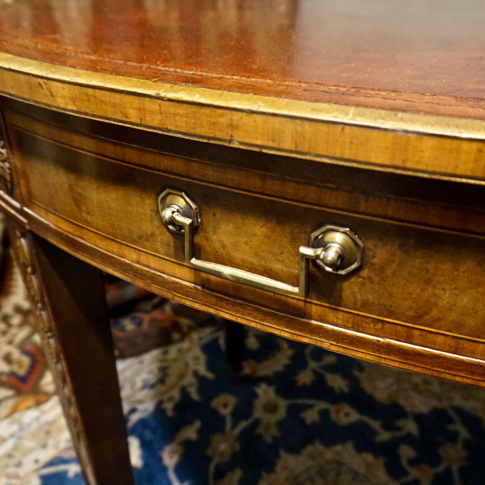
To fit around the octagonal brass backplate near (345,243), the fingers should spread 33 mm.
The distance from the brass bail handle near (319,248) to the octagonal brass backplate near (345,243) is 15 mm.
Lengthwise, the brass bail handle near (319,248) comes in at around 118 mm.
